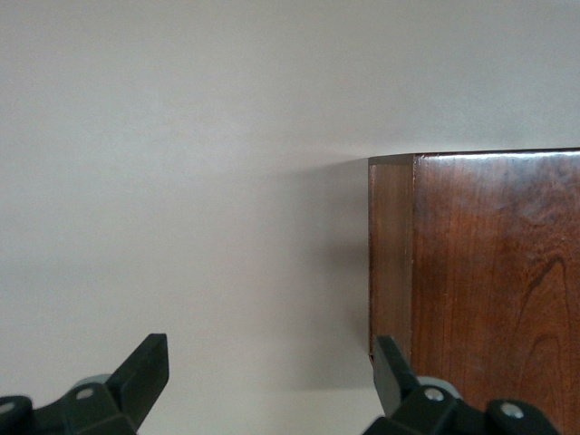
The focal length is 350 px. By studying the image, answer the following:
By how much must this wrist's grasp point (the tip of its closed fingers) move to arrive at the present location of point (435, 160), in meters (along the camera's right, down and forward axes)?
(0.156, -0.124, 0.194)

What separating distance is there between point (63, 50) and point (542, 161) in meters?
0.670

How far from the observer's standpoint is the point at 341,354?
0.618 metres

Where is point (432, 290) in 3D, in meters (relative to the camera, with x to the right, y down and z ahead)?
(0.152, 0.075, 0.379)

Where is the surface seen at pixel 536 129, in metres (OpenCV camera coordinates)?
(0.392, -0.149, 0.562)

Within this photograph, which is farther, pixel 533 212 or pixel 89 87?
pixel 89 87

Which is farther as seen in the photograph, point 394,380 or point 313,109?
point 313,109

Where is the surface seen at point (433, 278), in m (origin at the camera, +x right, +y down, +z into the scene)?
(0.152, 0.062, 0.377)

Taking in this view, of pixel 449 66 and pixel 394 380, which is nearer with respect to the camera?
pixel 394 380

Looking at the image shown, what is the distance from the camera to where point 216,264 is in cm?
59.2

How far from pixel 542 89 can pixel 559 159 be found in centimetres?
27.1

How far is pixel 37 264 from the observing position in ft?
1.934

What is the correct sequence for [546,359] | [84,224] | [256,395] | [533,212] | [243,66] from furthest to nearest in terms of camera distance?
[256,395] → [84,224] → [243,66] → [546,359] → [533,212]

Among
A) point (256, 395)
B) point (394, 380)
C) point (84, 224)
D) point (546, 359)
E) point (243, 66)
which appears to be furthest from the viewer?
point (256, 395)

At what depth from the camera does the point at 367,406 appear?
0.633 m

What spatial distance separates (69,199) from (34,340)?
260mm

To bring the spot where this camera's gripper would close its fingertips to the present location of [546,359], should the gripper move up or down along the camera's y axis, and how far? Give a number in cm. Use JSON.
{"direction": "down", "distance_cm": 9.4}

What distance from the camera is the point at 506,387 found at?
0.398 metres

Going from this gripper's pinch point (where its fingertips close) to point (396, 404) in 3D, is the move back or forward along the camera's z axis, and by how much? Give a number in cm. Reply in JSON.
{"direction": "back", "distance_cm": 4.3}

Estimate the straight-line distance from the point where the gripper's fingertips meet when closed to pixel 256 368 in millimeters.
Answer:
501

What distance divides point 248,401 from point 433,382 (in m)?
0.557

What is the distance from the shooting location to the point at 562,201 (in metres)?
0.366

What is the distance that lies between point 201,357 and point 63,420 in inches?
21.91

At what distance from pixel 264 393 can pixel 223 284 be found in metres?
0.216

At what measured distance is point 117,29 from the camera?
1.756ft

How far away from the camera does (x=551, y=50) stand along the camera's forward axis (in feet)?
1.785

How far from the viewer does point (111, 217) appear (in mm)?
579
